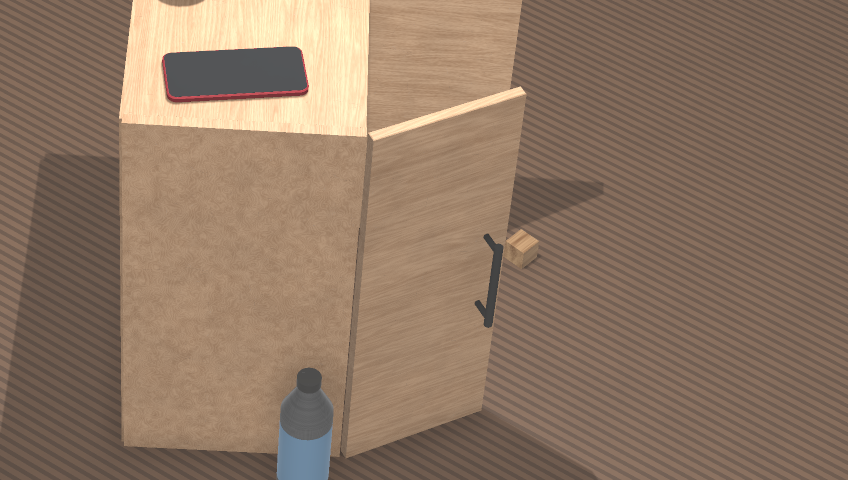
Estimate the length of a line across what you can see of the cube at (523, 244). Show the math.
Actual span ≈ 4.3 cm
Edge pixels: (512, 261), (530, 235)
Span in the image = √((530 - 512)² + (261 - 235)²) = 32 px
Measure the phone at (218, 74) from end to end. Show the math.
Actual span ≈ 15.9 cm
Edge pixels: (164, 78), (305, 70)
Span in the image = √((305 - 164)² + (78 - 70)²) = 141 px
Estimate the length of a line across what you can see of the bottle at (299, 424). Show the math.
Actual span ≈ 6.3 cm
Edge pixels: (280, 423), (332, 426)
Span in the image = √((332 - 280)² + (426 - 423)²) = 52 px
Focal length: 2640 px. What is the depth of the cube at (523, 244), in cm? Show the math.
Depth = focal length · actual span / span in the image = 2640 · 4.3 / 32 = 354.8 cm
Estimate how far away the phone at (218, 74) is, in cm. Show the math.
Depth = focal length · actual span / span in the image = 2640 · 15.9 / 141 = 297.7 cm
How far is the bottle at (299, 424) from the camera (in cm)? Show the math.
Depth = focal length · actual span / span in the image = 2640 · 6.3 / 52 = 319.8 cm
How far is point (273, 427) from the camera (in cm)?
330.3
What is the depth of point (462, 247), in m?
3.15
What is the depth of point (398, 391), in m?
3.29
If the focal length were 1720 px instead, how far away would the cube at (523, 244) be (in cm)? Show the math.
Depth = focal length · actual span / span in the image = 1720 · 4.3 / 32 = 231.1 cm
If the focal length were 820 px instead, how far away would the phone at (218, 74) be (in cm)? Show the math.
Depth = focal length · actual span / span in the image = 820 · 15.9 / 141 = 92.5 cm
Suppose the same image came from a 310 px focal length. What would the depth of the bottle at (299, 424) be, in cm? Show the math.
Depth = focal length · actual span / span in the image = 310 · 6.3 / 52 = 37.6 cm
